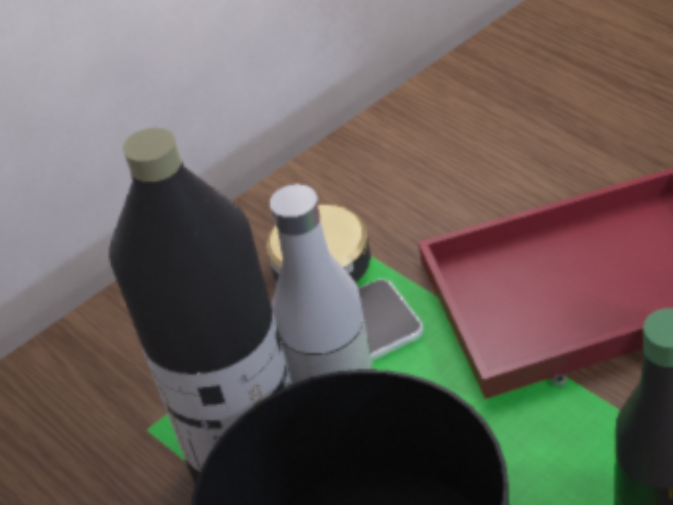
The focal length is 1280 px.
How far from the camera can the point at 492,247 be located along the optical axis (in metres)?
1.10

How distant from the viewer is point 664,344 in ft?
2.32

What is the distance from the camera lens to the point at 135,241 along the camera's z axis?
2.585 ft

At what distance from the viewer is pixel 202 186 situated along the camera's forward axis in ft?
2.60

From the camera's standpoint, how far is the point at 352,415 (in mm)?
908

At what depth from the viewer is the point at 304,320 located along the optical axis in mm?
876

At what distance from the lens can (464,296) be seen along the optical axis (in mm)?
1066

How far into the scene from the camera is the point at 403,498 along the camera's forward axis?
36.68 inches
